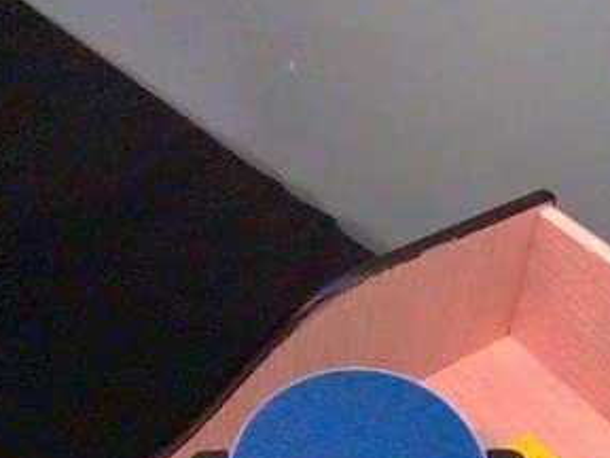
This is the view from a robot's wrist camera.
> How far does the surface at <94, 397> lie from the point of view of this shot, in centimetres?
around 36.9 cm
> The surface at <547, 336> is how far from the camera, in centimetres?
around 26.5 cm
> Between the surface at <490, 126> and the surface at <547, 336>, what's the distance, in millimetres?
around 117 mm
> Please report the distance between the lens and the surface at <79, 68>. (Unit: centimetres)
around 60.5 cm
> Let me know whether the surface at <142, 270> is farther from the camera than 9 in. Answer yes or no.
yes
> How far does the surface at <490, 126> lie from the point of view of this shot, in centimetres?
around 35.3 cm
